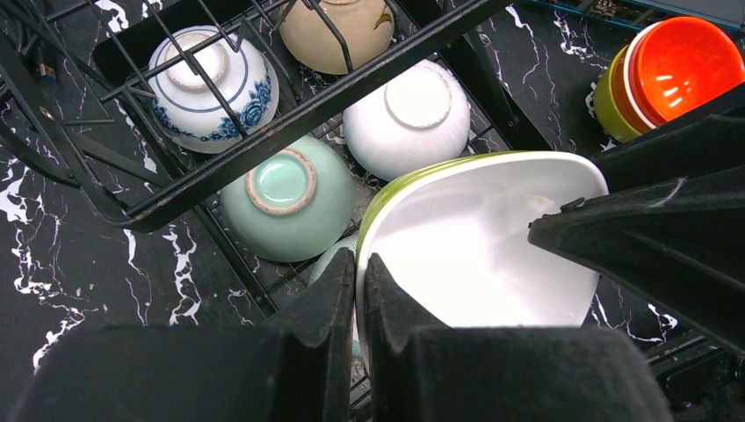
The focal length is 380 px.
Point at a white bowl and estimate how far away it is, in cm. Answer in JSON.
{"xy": [407, 123], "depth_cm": 30.1}
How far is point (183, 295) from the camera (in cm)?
35.3
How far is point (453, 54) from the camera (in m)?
0.367
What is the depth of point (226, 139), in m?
0.333
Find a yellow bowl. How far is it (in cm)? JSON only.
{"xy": [609, 114], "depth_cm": 38.4}
